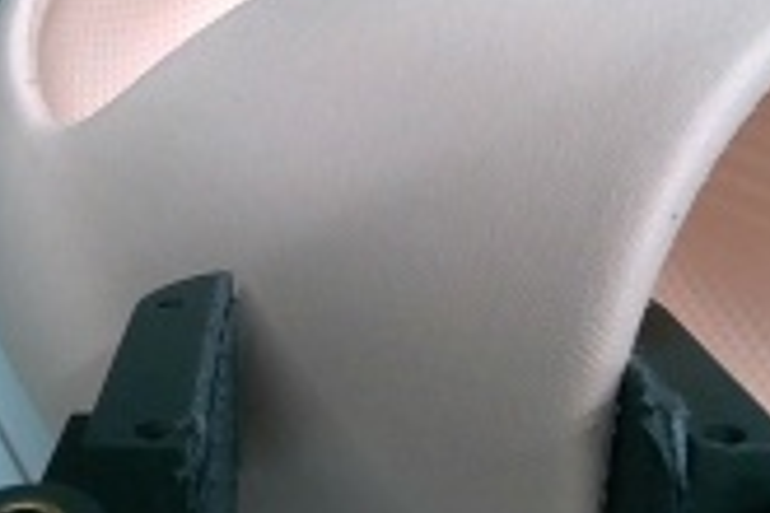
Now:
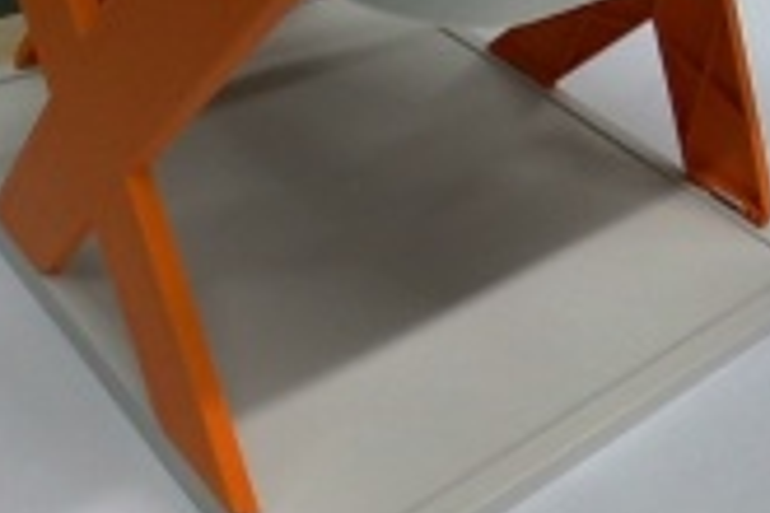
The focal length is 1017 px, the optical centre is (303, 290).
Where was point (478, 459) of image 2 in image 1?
out of view
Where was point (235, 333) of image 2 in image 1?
out of view
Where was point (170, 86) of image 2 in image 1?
out of view
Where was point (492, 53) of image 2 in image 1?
hidden
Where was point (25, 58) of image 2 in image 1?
hidden
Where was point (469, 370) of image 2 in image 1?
out of view
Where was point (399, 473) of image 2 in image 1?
out of view
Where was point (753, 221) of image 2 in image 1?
out of view
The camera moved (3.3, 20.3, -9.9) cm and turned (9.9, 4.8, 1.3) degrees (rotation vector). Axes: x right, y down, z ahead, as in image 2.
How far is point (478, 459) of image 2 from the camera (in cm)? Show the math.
Match in image 1: out of view, so can't triangulate
Estimated depth ~ 28.8 cm
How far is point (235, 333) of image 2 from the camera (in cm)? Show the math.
Match in image 1: out of view, so can't triangulate
Estimated depth ~ 31.1 cm
